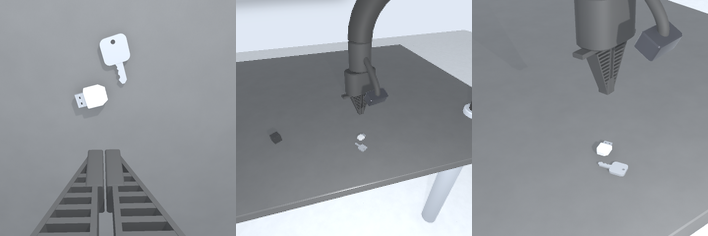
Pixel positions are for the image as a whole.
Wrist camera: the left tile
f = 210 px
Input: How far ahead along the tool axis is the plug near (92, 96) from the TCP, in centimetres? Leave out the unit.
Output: 10.4
